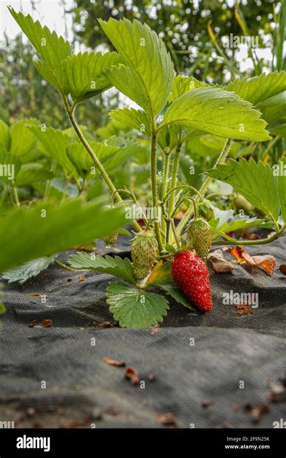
[request] How wide do my fingers need to spread to hold the red ripe strawberry at (192,279)? No need to be exact.
[reply] 2 cm
[request] Measure the unripe green strawberry at (143,253) for me, longest side. No need to be exact.
[reply] 3 cm
[request] Is the hairy plant stem at (93,154) or is the small green leaflet at (218,114) the farther one from the camera?
[reply] the hairy plant stem
[request] How far does the camera sit from the red ripe strawberry at (192,279)? No need to be exact.
[reply] 41 cm
[request] Give the 3D distance separating the small green leaflet at (218,114) and the red ripe strawberry at (192,279). No need to be exact.
[reply] 10 cm
